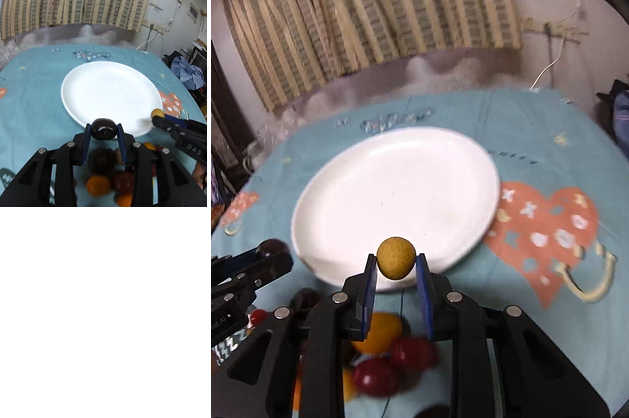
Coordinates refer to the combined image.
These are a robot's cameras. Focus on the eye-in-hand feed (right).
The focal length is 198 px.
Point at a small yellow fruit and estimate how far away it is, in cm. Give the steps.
Pixel: (396, 262)
Opposite edges: (388, 279), (402, 238)
Span in the image = √((402 − 388)² + (279 − 238)²) = 43 px
Real span ≈ 2.7 cm
Depth = focal length × real span ÷ span in the image = 198 × 2.7 ÷ 43 = 12.4 cm
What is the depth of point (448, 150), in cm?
26.0
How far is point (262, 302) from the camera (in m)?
0.20
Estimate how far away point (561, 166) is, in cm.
19.0
